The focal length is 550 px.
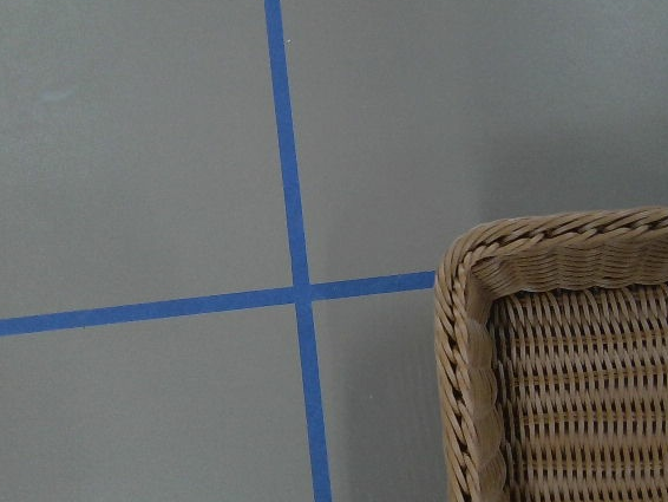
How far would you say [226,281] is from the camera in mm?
341

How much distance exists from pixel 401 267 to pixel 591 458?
151mm

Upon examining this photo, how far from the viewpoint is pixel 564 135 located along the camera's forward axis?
0.339 metres

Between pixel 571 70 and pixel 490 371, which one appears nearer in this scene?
pixel 490 371

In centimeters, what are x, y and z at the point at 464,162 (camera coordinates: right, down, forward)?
(8.1, -5.5, 34.0)

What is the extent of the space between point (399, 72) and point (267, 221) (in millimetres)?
127

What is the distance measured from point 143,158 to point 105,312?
10.0cm

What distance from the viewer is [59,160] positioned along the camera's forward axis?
1.168ft

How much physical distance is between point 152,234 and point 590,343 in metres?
0.269

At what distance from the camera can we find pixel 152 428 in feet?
1.091

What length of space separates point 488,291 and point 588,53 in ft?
0.561

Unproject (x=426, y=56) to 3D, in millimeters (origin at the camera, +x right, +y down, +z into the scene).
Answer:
(59, -125, 350)

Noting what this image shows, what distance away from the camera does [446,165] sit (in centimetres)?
34.1

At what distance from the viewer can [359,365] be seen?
0.330 metres

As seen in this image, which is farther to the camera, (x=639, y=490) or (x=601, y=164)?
(x=601, y=164)

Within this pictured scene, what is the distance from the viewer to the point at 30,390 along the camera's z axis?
339mm

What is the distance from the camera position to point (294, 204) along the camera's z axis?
344 mm

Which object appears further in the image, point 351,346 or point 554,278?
point 351,346

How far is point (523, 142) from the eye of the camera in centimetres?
34.0

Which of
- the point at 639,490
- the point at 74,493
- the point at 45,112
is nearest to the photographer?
the point at 639,490

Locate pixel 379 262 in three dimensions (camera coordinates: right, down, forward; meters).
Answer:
(0.028, 0.007, 0.336)

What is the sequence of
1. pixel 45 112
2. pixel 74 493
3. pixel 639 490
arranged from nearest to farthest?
pixel 639 490 < pixel 74 493 < pixel 45 112

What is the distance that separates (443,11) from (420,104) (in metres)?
0.065
